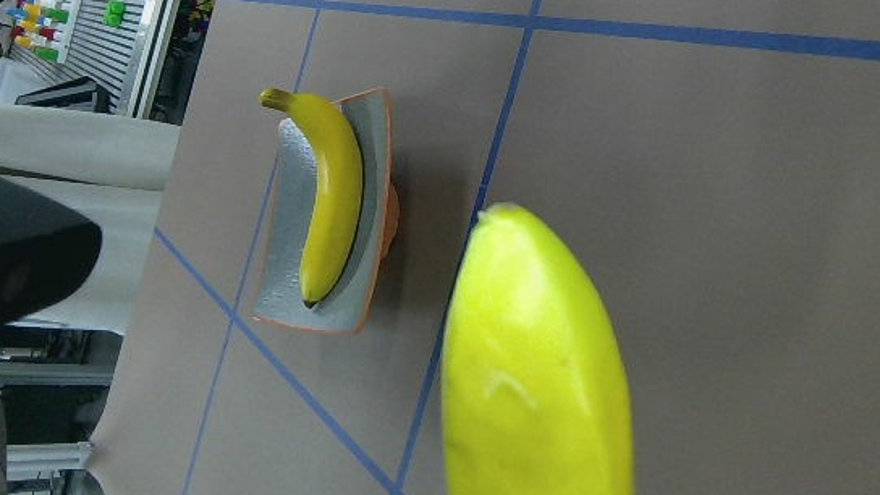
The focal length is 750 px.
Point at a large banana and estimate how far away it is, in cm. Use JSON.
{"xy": [536, 411], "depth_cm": 12.8}
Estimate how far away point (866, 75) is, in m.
0.38
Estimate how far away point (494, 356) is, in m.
0.14
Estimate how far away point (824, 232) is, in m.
0.38
